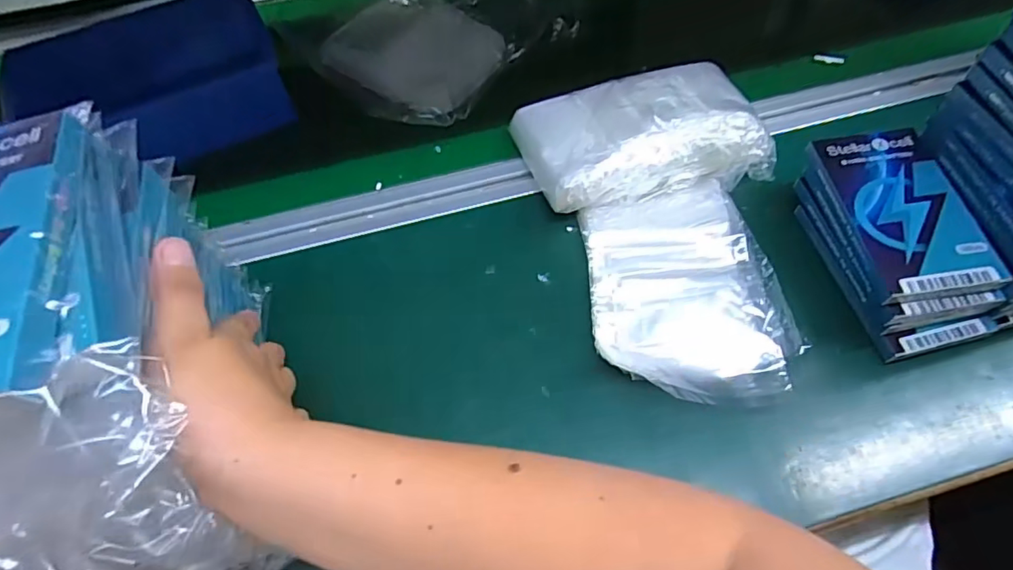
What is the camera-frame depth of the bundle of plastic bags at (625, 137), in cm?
42.6
